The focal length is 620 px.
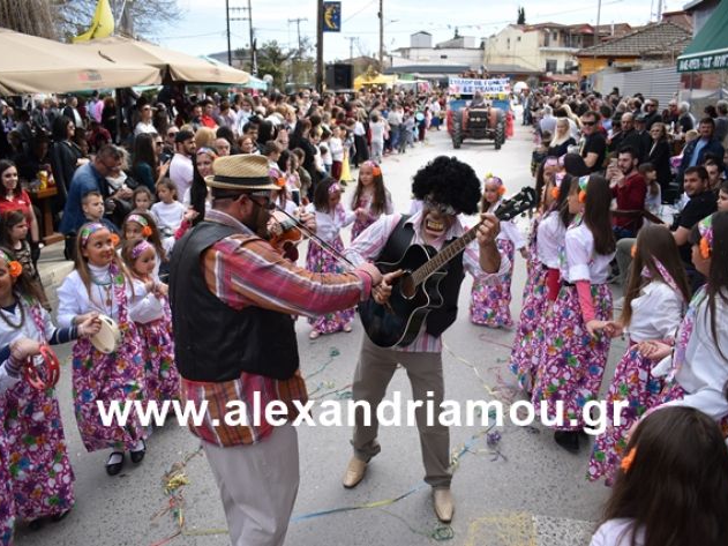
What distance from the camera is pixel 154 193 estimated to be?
25.0 feet

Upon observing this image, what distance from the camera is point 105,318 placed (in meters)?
3.50

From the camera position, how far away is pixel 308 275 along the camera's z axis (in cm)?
232

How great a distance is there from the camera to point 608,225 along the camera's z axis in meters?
4.03

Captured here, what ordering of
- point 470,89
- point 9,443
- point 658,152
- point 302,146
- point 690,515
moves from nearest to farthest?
1. point 690,515
2. point 9,443
3. point 658,152
4. point 302,146
5. point 470,89

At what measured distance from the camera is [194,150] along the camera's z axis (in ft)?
26.3

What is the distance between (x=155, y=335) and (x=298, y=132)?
27.6 feet

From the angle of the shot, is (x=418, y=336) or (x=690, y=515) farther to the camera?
(x=418, y=336)

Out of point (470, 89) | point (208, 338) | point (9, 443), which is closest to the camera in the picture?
point (208, 338)

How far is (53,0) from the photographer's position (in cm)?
2106

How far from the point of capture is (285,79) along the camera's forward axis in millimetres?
48001

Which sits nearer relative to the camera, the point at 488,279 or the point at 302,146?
the point at 488,279

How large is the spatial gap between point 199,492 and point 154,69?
766 cm

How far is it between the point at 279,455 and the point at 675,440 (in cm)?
156

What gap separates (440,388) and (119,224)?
4.95 m

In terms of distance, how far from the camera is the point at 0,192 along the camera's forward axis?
6025mm

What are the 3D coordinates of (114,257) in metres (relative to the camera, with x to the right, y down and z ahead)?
(-1.61, -0.10, 3.97)

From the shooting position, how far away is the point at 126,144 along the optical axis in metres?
10.2

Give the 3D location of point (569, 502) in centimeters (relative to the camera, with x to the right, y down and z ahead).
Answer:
(122, 136, 367)

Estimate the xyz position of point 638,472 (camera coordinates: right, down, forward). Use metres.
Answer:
(0.76, 0.55, 1.71)

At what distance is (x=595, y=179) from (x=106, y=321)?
319 centimetres

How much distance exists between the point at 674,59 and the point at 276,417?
1037 inches

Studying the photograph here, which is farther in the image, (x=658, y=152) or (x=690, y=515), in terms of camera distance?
(x=658, y=152)
